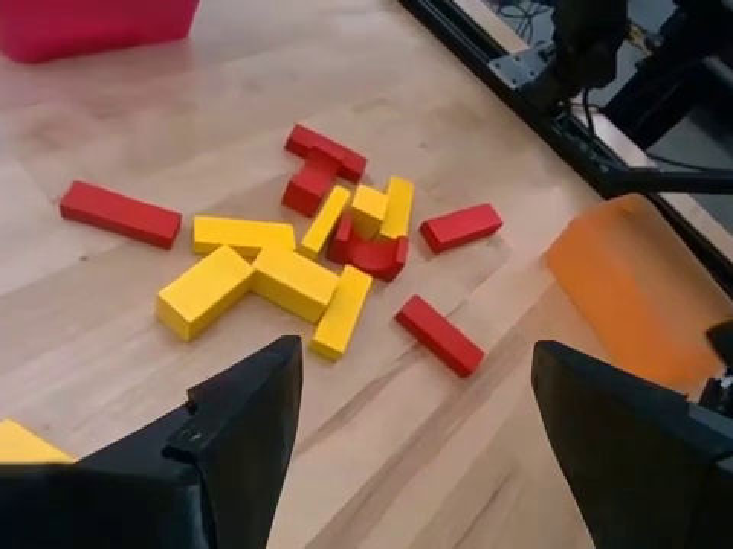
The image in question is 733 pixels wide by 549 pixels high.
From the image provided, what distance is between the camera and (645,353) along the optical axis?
45.0cm

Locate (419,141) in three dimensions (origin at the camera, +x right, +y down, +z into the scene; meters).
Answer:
(0.058, -0.145, 0.540)

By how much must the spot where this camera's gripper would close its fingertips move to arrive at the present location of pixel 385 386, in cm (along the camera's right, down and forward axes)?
(0.3, 6.4, 26.0)

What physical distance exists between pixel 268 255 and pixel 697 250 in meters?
0.557

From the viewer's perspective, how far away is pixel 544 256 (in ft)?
1.697

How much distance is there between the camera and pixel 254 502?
0.078 m

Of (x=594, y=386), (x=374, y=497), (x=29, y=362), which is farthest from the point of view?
(x=374, y=497)

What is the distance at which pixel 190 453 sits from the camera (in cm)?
6.0

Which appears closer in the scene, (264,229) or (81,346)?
(81,346)

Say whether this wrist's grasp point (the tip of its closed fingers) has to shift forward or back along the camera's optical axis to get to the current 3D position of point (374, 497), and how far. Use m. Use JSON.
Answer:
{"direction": "forward", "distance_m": 0.214}

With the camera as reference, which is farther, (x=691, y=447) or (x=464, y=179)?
(x=464, y=179)

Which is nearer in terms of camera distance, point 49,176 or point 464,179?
point 49,176

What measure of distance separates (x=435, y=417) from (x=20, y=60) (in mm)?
430

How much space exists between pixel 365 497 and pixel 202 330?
0.511 feet

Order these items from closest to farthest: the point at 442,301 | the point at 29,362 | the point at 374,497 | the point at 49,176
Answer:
1. the point at 29,362
2. the point at 374,497
3. the point at 49,176
4. the point at 442,301

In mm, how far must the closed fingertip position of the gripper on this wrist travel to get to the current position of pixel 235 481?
50

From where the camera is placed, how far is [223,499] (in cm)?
6.6

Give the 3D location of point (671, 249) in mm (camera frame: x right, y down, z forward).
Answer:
(321, -27, 514)

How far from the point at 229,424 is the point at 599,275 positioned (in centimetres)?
46.7

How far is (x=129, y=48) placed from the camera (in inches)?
17.69

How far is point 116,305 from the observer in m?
0.325

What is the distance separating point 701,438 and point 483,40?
730mm

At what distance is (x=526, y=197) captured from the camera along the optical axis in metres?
0.561

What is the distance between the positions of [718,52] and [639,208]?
2.241 feet

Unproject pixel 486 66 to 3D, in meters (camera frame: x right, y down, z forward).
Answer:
(0.157, -0.272, 0.645)

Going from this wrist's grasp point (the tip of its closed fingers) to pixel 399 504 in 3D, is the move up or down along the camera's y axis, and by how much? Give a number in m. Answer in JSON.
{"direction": "down", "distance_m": 0.133}

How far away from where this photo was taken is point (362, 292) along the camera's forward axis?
1.268 feet
